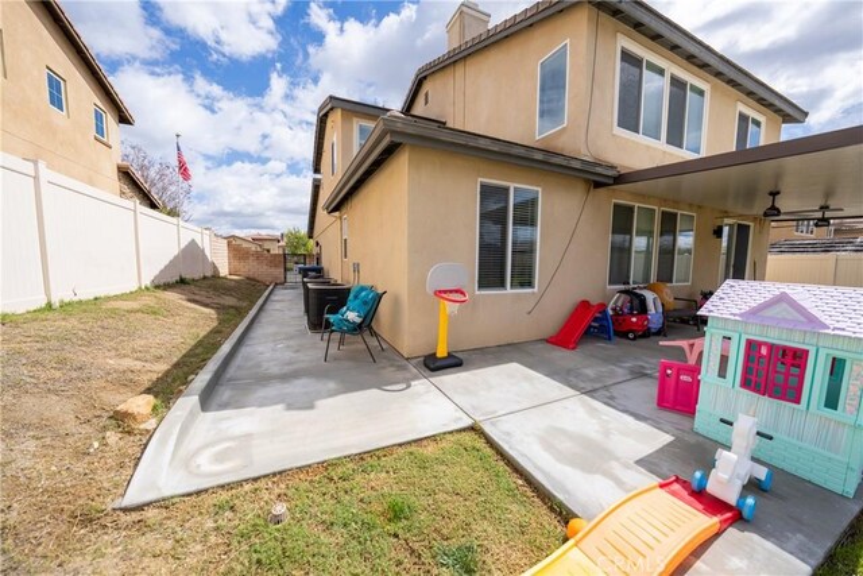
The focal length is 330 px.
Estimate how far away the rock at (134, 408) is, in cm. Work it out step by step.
Edge pixels: (114, 418), (155, 398)
Physical span: about 40.7 cm
Span in the image = sqrt((155 - 114)^2 + (418 - 398)^2) = 46 px
Depth = focal length * physical span / span in the image = 330 * 40.7 / 46 = 292.0 cm
